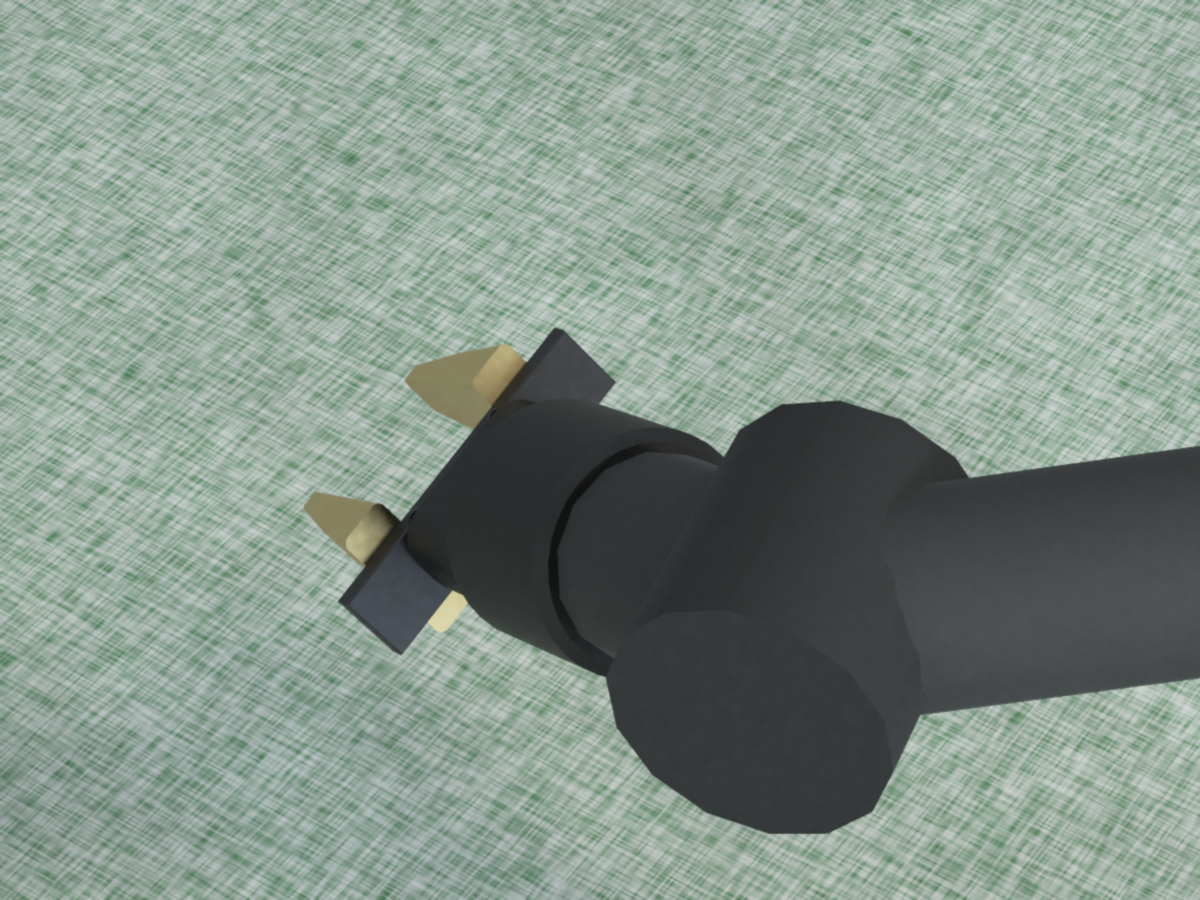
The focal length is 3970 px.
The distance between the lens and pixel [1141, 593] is 874 mm.
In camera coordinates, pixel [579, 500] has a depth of 956 mm.
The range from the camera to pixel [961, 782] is 1498 mm.
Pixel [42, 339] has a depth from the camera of 1659 mm.
